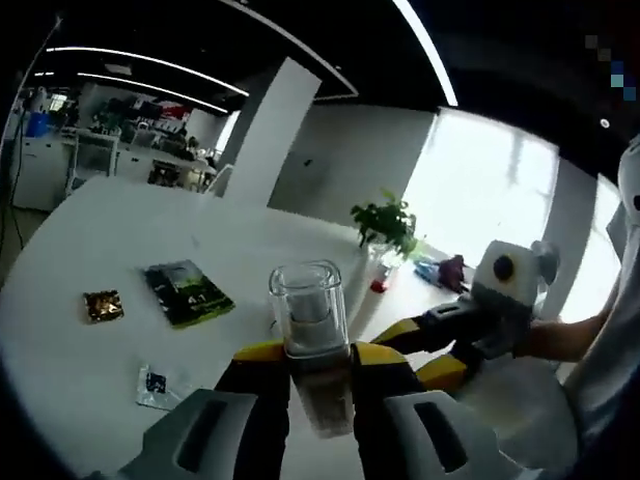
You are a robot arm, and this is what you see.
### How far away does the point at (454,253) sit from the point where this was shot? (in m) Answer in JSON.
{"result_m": 2.15}

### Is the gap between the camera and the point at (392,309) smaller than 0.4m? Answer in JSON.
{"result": false}

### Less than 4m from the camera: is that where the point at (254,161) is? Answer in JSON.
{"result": true}

